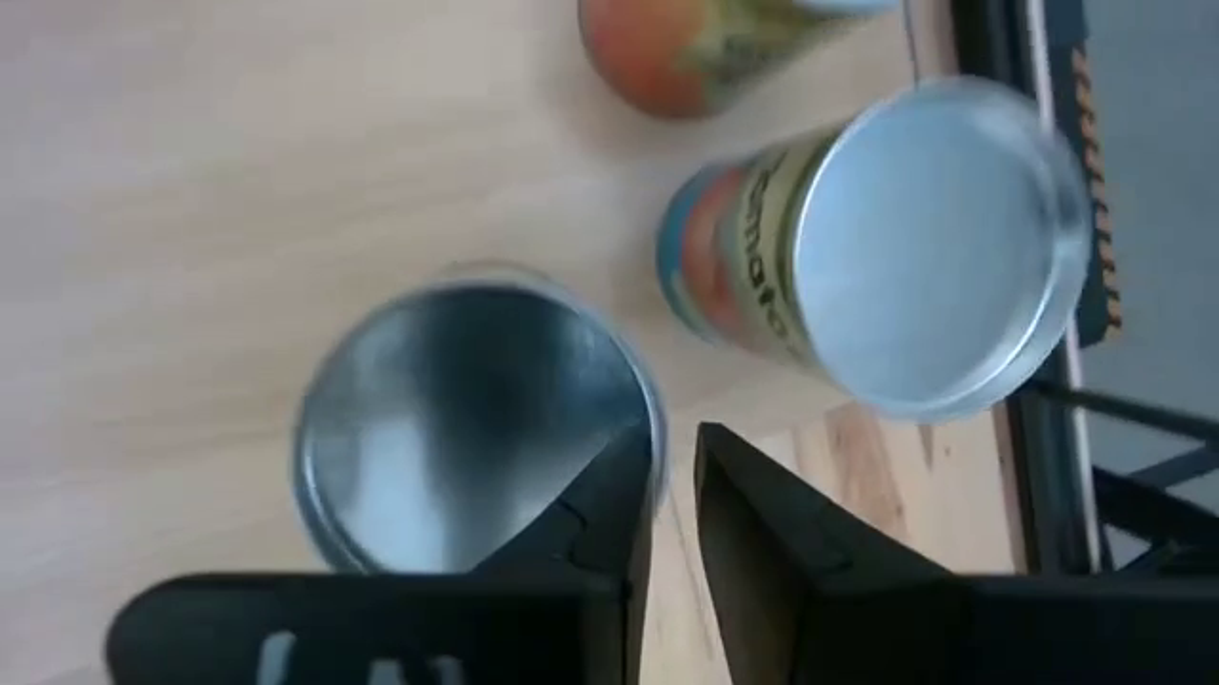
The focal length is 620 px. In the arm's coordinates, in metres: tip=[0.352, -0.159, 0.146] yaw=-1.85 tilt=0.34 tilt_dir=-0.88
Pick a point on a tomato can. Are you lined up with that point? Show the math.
Tomato can: pixel (896, 236)
Going straight down, the gripper lands at: (586, 375)
Offset right in the image ≈ 0.046 m
Offset up in the image ≈ 0.039 m
Image right, in the arm's axes = (cos(yaw), sin(yaw)) = (cos(-1.85), sin(-1.85)) = (-0.276, -0.961)
Image up, in the arm's axes = (-sin(yaw), cos(yaw)) = (0.961, -0.276)
Move = offset right · image right + offset up · image up = 0.046 · (-0.276, -0.961) + 0.039 · (0.961, -0.276) = (0.025, -0.055) m
Target = tip + move = (0.352, -0.159) + (0.025, -0.055) = (0.377, -0.214) m
Length of the move = √(0.025² + (-0.055)²) = 0.060 m
Lined up (within 0.02 m)? 0.060 ≥ 0.02, so no
